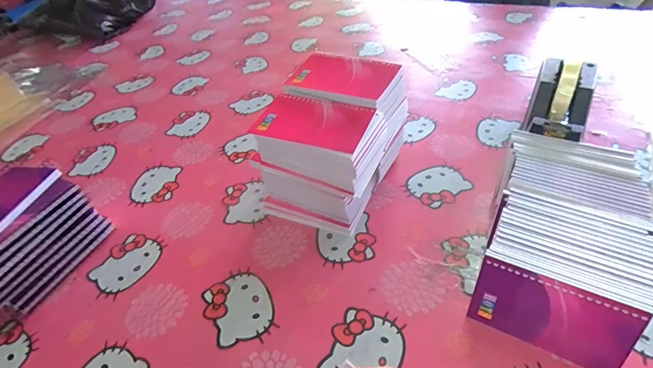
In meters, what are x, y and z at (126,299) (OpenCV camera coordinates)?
(-0.232, 0.134, 0.439)

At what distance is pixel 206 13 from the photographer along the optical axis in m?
1.140

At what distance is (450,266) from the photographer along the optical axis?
412 mm

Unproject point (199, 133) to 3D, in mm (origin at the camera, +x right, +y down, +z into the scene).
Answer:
(-227, -92, 661)

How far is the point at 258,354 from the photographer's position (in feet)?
1.214

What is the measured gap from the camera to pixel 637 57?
2.320ft

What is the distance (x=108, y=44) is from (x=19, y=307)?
846 millimetres

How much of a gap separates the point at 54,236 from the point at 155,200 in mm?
131

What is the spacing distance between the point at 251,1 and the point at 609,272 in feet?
3.899

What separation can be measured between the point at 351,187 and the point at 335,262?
0.102 meters

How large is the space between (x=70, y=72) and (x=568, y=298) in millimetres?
1158

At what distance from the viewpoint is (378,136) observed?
0.407 meters

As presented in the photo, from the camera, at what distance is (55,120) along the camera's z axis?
29.56 inches

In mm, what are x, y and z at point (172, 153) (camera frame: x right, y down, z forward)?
(-260, -53, 626)

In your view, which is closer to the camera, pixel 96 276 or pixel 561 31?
pixel 96 276

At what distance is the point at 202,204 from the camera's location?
0.533 m

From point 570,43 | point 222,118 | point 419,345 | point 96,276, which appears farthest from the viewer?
point 570,43

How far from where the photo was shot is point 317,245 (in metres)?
0.454

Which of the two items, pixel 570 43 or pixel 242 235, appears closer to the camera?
pixel 242 235

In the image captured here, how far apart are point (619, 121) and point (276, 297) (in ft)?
1.931

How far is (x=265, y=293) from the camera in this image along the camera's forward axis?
0.418 m

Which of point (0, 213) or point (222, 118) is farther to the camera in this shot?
point (222, 118)

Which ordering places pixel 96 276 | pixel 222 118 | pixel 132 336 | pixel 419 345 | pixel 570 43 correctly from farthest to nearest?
1. pixel 570 43
2. pixel 222 118
3. pixel 96 276
4. pixel 132 336
5. pixel 419 345
